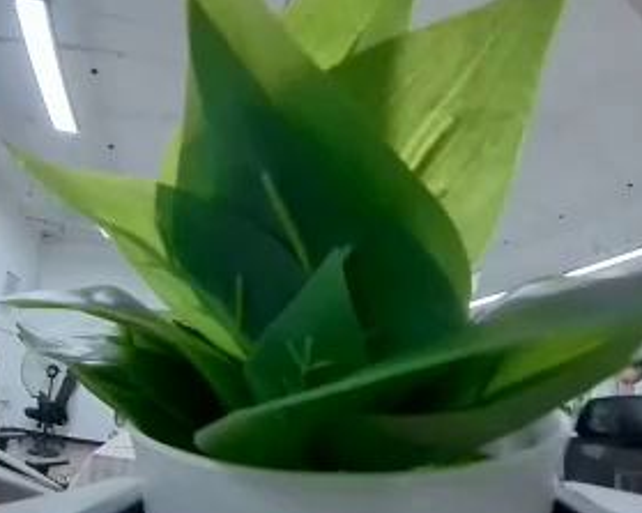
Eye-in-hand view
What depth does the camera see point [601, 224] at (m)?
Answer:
Roughly 4.03 metres from the viewpoint.
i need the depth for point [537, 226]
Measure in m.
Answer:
Roughly 4.42 metres from the viewpoint.
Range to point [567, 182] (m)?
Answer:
3.53 metres or so.
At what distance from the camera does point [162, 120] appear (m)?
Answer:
That's 3.25 metres.
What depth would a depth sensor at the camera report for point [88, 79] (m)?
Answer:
It's 2.76 metres away.
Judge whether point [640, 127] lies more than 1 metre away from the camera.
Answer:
Yes
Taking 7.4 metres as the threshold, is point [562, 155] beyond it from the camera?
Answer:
No
